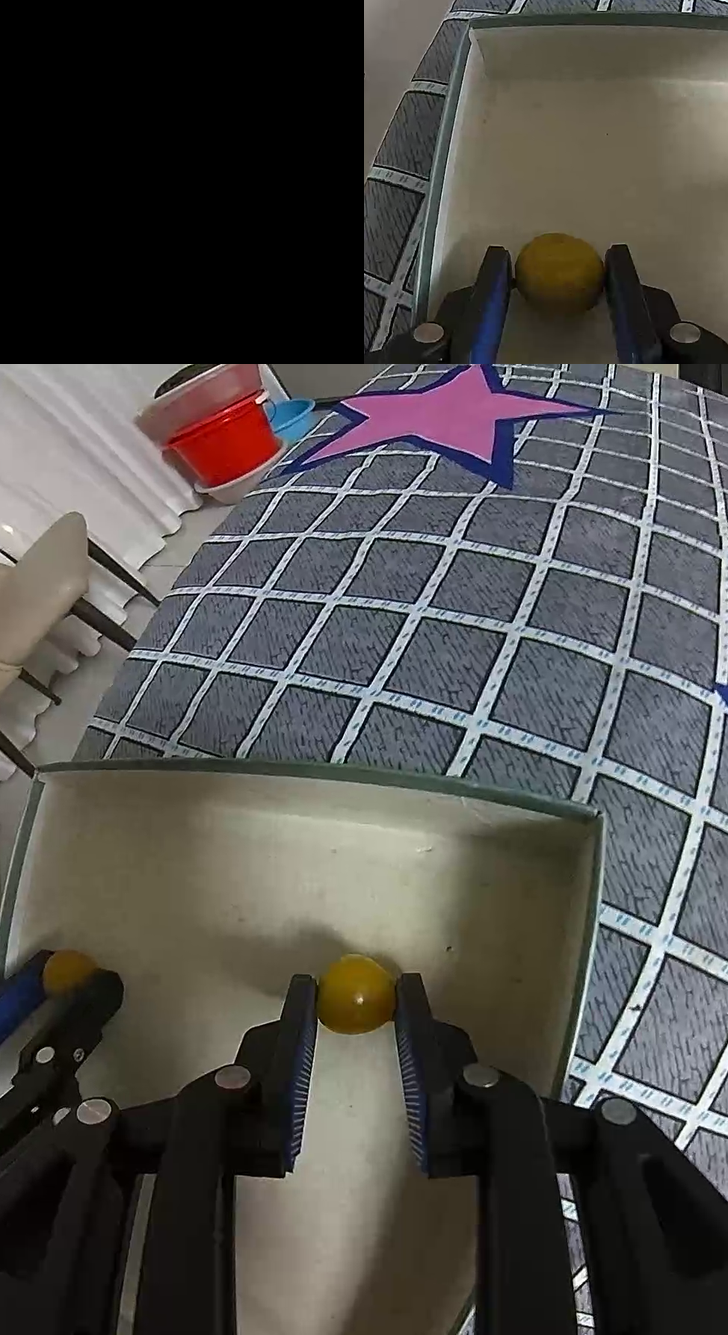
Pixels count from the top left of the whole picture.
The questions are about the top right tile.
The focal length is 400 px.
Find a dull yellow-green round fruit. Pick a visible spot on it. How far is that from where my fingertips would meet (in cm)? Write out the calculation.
Where the fingertips would meet: pixel (557, 258), depth ≈ 13.1 cm
Dull yellow-green round fruit: pixel (559, 274), depth ≈ 10.7 cm
Ahead = object depth - fingertip depth = 10.7 - 13.1 = -2.4 cm
Right of the fingertips ≈ 0.1 cm
Down from the fingertips ≈ -0.2 cm
Straight-line distance = √(ahead² + right² + down²) = √((-2.4)² + 0.1² + (-0.2)²) = 2.4 cm
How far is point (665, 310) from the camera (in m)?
0.088
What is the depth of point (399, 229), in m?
0.143
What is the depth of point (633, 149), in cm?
14.5
